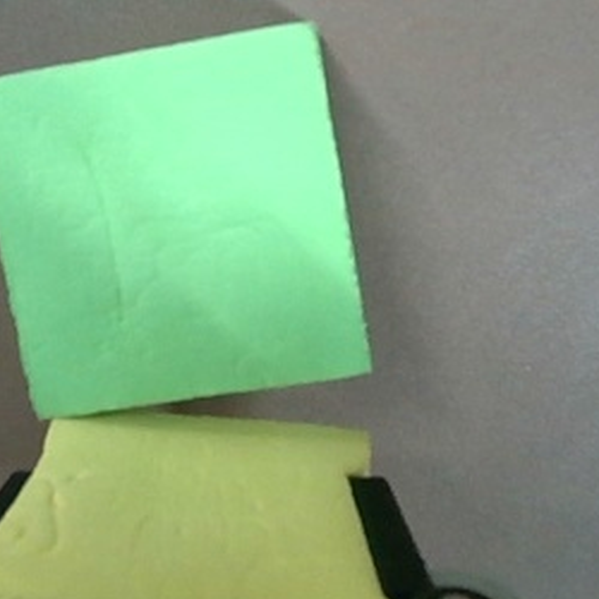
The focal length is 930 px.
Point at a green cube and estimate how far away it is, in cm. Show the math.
Pixel: (173, 219)
Edge pixels: (139, 50), (195, 398)
Apparent span = sqrt((195 - 139)**2 + (398 - 50)**2) = 352 px
Actual span ~ 5.9 cm
Distance from the camera = focal length * actual span / apparent span = 930 * 5.9 / 352 = 15.6 cm
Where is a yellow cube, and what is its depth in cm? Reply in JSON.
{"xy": [168, 561], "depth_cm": 12.7}
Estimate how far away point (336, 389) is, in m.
0.221
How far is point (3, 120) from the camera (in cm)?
15.4
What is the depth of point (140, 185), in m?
0.155
